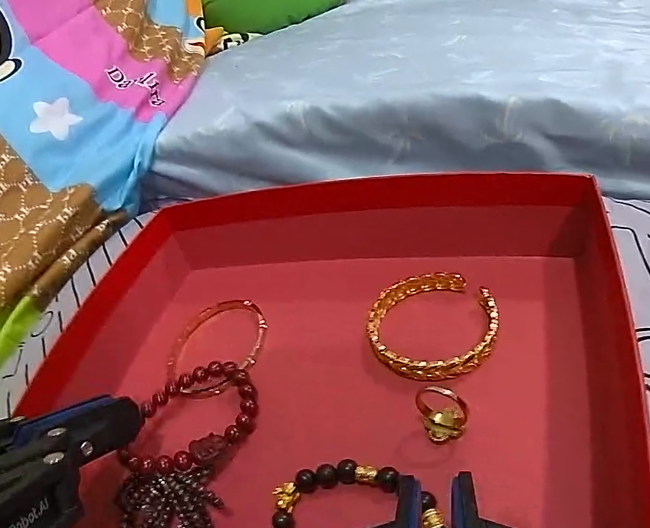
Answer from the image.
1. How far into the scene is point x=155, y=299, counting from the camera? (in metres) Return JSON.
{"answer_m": 0.270}
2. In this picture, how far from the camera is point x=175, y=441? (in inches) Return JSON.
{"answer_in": 7.7}
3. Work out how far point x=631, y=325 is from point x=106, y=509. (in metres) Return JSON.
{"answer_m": 0.216}
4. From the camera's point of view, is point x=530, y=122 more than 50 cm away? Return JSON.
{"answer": false}
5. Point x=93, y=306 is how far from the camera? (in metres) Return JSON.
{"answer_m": 0.227}
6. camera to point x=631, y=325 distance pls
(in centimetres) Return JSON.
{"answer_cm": 11.5}
